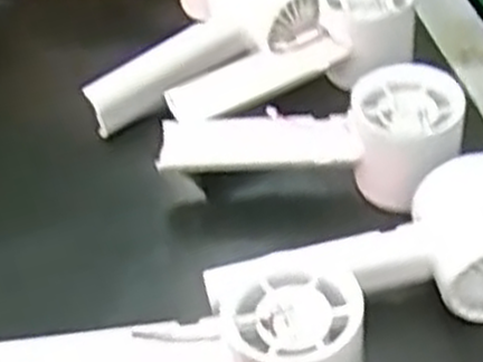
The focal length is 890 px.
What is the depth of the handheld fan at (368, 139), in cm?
47.8
